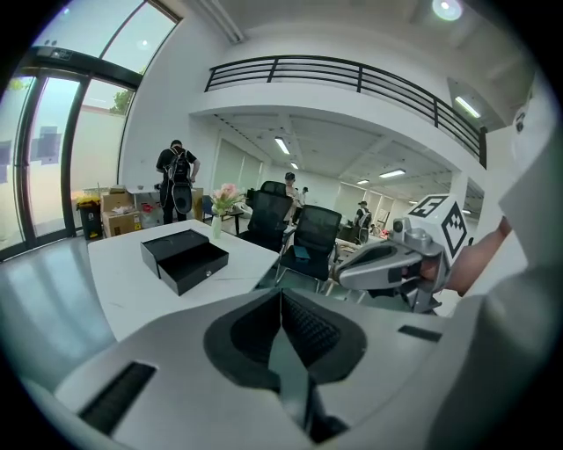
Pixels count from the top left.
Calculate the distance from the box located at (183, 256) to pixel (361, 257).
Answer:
0.55 meters.
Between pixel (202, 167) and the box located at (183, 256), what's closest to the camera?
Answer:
The box located at (183, 256).
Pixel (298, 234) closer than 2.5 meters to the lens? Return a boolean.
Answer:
True
